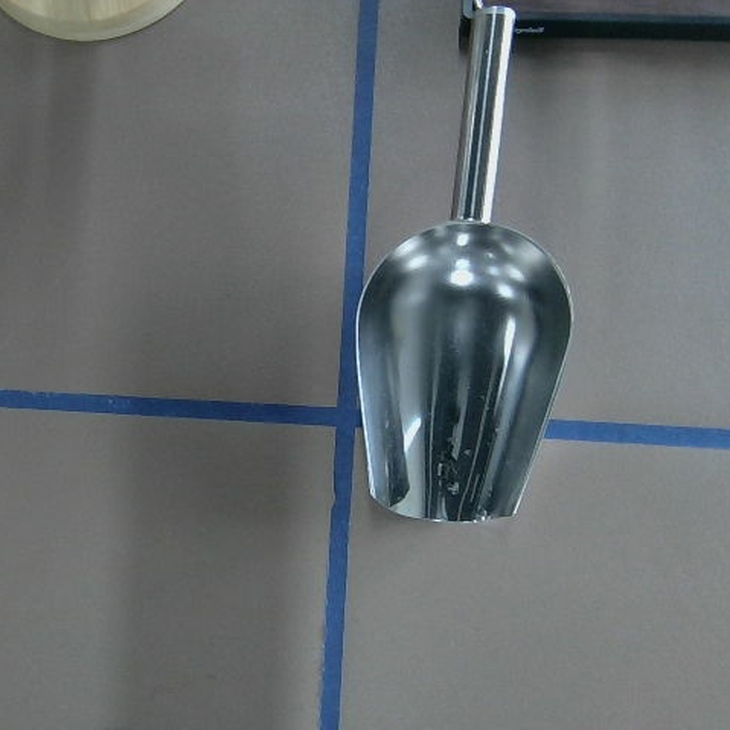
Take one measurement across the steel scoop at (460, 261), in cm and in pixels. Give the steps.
Physical size ≈ 7.7 cm
Edges: (398, 246), (566, 288)
Size in pixels = √((566 − 398)² + (288 − 246)²) = 173 px
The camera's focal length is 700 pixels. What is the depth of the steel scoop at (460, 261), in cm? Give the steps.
Depth = focal length × physical size / size in pixels = 700 × 7.7 / 173 = 31.2 cm
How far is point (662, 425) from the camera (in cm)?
35.3
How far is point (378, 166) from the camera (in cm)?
37.3
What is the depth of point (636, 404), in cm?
35.5
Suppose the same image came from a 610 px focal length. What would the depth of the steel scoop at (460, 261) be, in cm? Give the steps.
Depth = focal length × physical size / size in pixels = 610 × 7.7 / 173 = 27.2 cm
